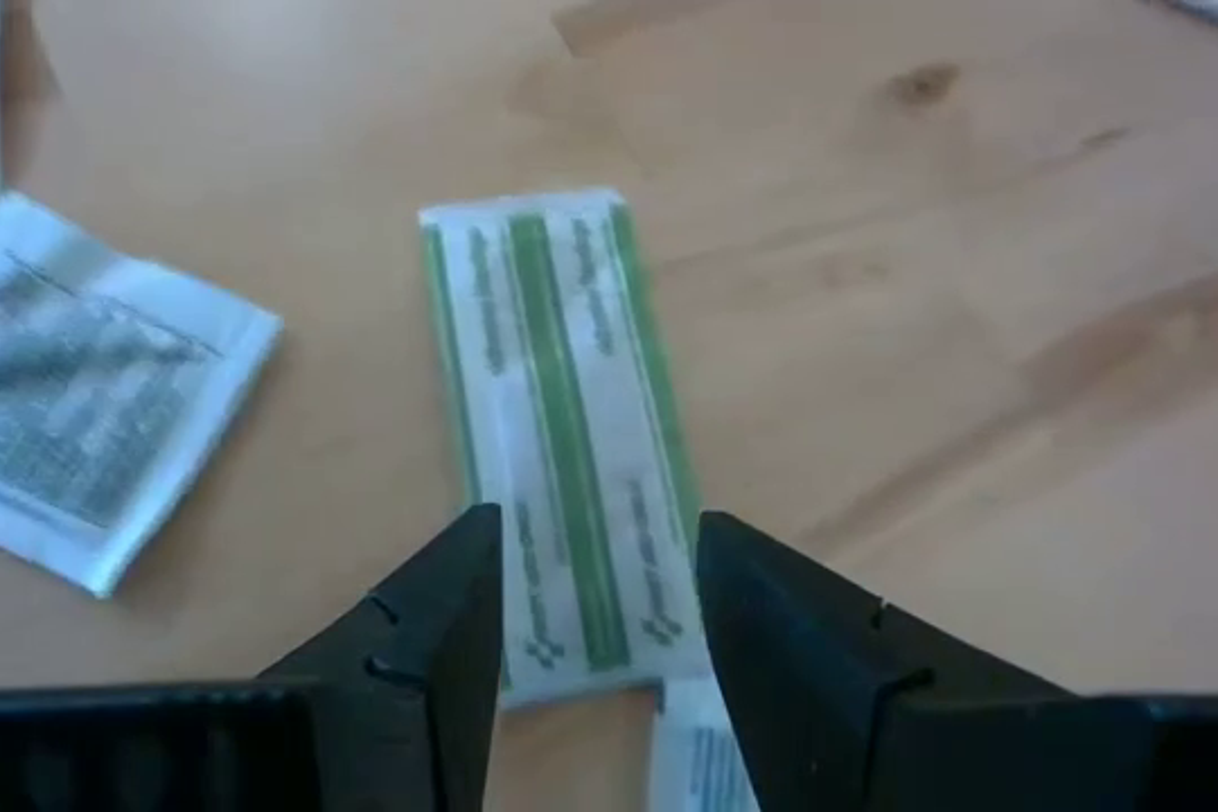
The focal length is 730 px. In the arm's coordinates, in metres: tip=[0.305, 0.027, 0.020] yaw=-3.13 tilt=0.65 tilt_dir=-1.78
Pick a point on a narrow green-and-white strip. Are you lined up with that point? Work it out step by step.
Narrow green-and-white strip: at (560, 429)
Where the gripper would land if it went straight down: (586, 550)
Gap right in the picture ≈ -0.005 m
Gap up in the picture ≈ 0.021 m
Picture right, in the arm's axes = (cos(yaw), sin(yaw)) = (cos(-3.13), sin(-3.13)) = (-1.000, -0.012)
Picture up, in the arm's axes = (-sin(yaw), cos(yaw)) = (0.012, -1.000)
Move = gap right * picture right + gap up * picture up = -0.005 * (-1.000, -0.012) + 0.021 * (0.012, -1.000) = (0.005, -0.021) m
Target = tip + move = (0.305, 0.027) + (0.005, -0.021) = (0.310, 0.006) m
Length of the move = sqrt(0.005^2 + (-0.021)^2) = 0.022 m
Lined up (within 0.02 m)? 0.022 >= 0.02, so no
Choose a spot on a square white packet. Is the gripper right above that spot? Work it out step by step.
Square white packet: at (53, 395)
Where the gripper would land if it went straight down: (586, 550)
Gap right in the picture ≈ -0.092 m
Gap up in the picture ≈ 0.024 m
Picture right, in the arm's axes = (cos(yaw), sin(yaw)) = (cos(-3.13), sin(-3.13)) = (-1.000, -0.012)
Picture up, in the arm's axes = (-sin(yaw), cos(yaw)) = (0.012, -1.000)
Move = gap right * picture right + gap up * picture up = -0.092 * (-1.000, -0.012) + 0.024 * (0.012, -1.000) = (0.092, -0.023) m
Target = tip + move = (0.305, 0.027) + (0.092, -0.023) = (0.397, 0.004) m
Length of the move = sqrt(0.092^2 + (-0.023)^2) = 0.095 m
Lined up (within 0.02 m)? 0.095 >= 0.02, so no
